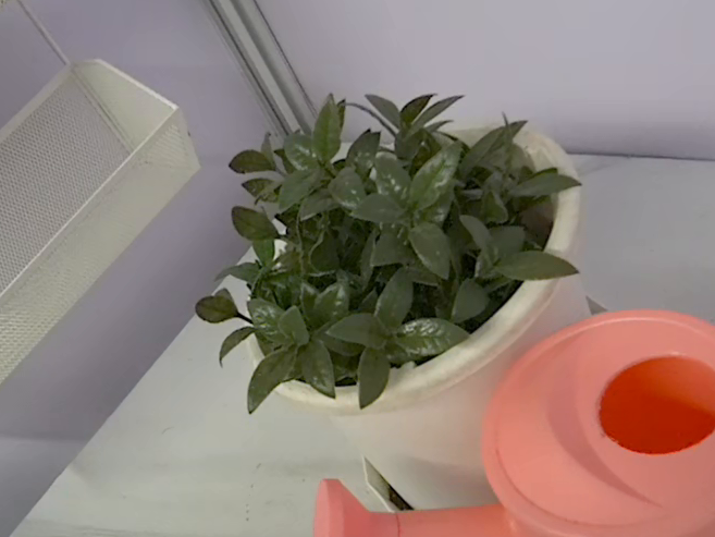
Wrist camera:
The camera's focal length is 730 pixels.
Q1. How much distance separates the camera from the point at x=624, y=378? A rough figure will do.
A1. Approx. 0.28 m

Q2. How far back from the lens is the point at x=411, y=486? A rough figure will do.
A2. Approx. 0.38 m

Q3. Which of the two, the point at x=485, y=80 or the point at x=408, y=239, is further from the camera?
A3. The point at x=485, y=80

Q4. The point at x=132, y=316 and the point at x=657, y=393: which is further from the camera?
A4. The point at x=132, y=316

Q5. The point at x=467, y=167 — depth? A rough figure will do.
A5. Approx. 0.34 m

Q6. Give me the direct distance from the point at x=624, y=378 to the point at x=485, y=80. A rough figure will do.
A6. Approx. 0.35 m

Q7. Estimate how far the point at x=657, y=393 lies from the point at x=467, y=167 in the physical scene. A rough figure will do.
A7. Approx. 0.12 m

